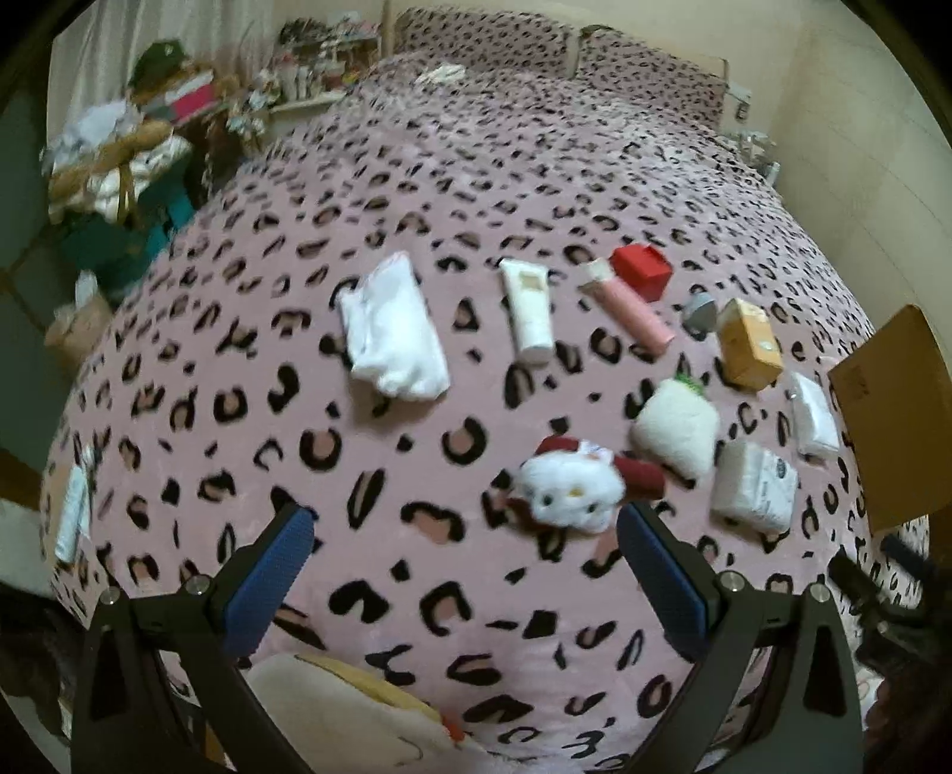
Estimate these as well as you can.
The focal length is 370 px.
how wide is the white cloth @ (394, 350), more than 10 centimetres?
No.
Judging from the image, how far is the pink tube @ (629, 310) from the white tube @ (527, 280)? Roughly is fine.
Approximately 10 centimetres.
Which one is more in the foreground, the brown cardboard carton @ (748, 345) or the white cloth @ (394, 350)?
The white cloth.
